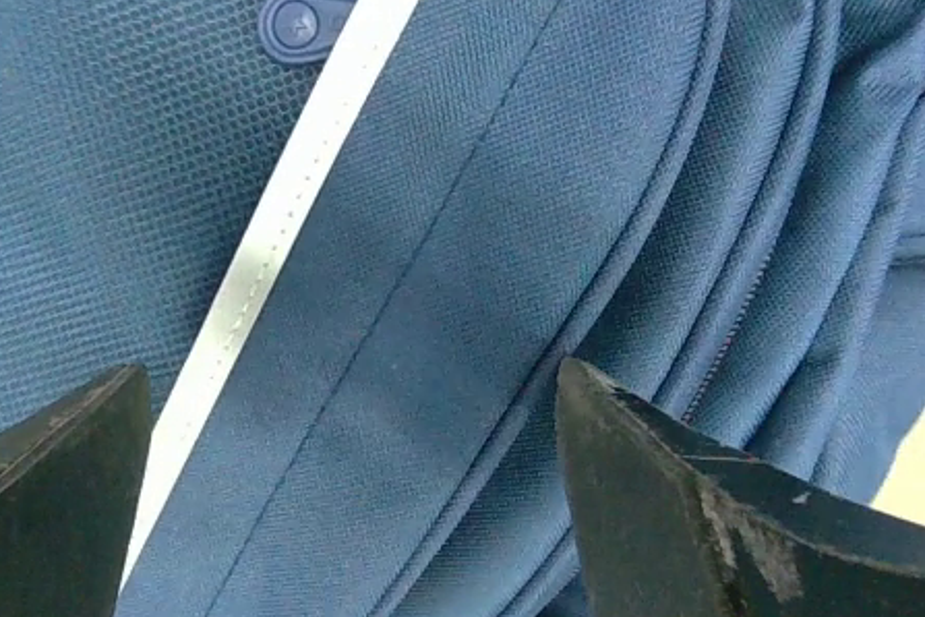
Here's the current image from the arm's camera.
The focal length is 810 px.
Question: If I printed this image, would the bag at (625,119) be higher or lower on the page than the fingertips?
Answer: In the image, the bag at (625,119) appears higher than the fingertips.

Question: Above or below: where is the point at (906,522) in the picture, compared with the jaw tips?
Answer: In the picture, the point at (906,522) is below the jaw tips.

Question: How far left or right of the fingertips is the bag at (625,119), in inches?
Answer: I'd say 1.9 inches to the right.

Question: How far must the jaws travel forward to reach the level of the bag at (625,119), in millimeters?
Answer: About 29 millimeters.

